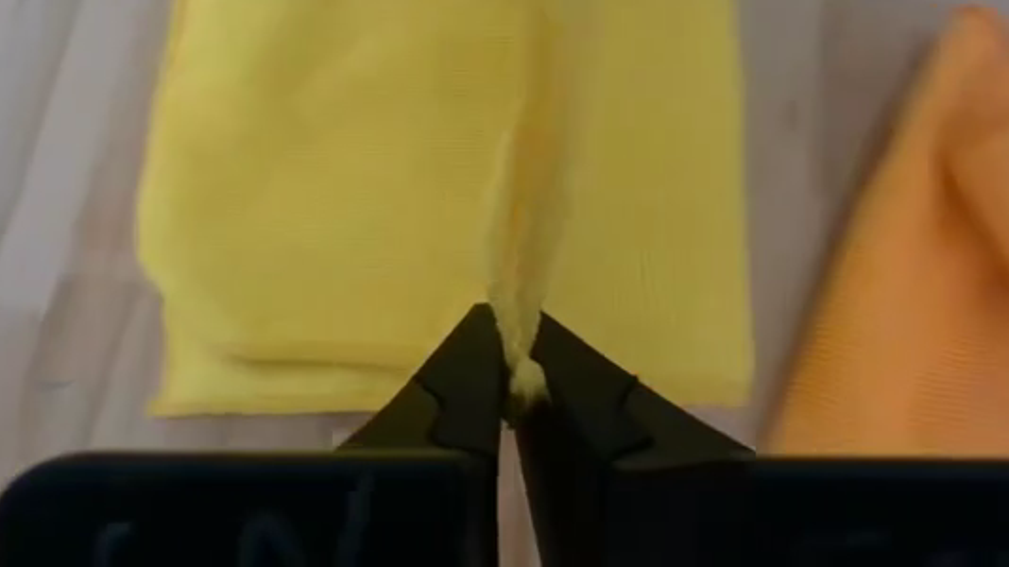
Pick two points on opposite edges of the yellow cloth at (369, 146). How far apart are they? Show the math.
Actual span ≈ 18.2 cm
Endpoints: (150, 151), (739, 140)
Span in pixels = sqrt((739 - 150)^2 + (151 - 140)^2) = 589 px
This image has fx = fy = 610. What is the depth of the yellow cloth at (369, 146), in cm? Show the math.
Distance = focal length * actual span / span in pixels = 610 * 18.2 / 589 = 18.8 cm
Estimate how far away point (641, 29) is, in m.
0.194
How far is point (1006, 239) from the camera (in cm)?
15.9
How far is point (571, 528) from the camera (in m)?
0.071
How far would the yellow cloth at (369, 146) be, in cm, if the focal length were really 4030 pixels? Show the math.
Distance = focal length * actual span / span in pixels = 4030 * 18.2 / 589 = 124.5 cm
